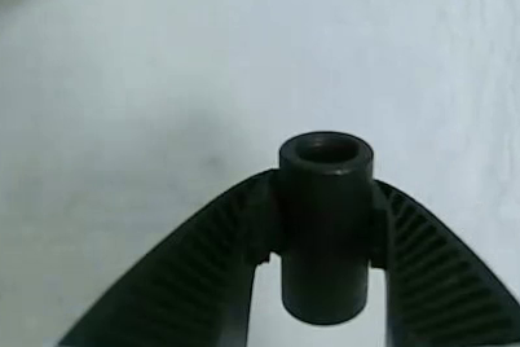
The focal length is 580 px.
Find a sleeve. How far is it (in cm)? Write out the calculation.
Position in the image: (326, 245)
Endpoints: (327, 132), (335, 323)
Span in pixels = √((335 - 327)² + (323 - 132)²) = 191 px
Physical span ≈ 4.3 cm
Distance from the camera = focal length × physical span / span in pixels = 580 × 4.3 / 191 = 13.1 cm
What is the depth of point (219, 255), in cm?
10.4
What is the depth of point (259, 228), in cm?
11.8
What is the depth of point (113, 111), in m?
0.187
